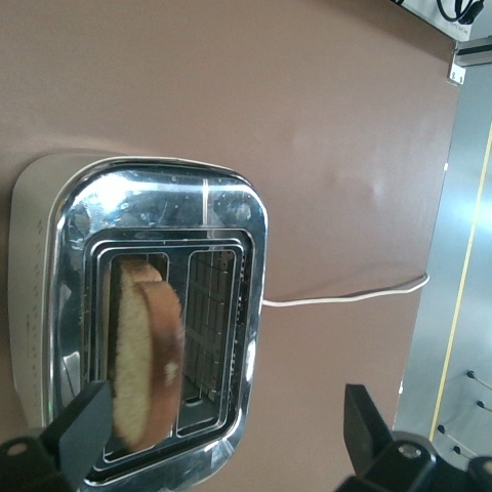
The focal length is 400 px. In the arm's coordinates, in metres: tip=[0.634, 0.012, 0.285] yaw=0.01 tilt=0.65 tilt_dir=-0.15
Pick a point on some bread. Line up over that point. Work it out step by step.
Bread: pixel (145, 363)
Where the gripper would land: (162, 337)
Offset right in the picture ~ -0.009 m
Offset up in the picture ~ -0.015 m
Picture right, in the arm's axes = (cos(yaw), sin(yaw)) = (cos(0.01), sin(0.01)) = (1.000, 0.010)
Picture up, in the arm's axes = (-sin(yaw), cos(yaw)) = (-0.010, 1.000)
Move = offset right * picture right + offset up * picture up = -0.009 * (1.000, 0.010) + (-0.015) * (-0.010, 1.000) = (-0.009, -0.015) m
Target = tip + move = (0.634, 0.012) + (-0.009, -0.015) = (0.625, -0.003) m
Length of the move = sqrt((-0.009)**2 + (-0.015)**2) = 0.017 m
Lined up before moving (within 0.02 m)? 0.017 < 0.02, so yes
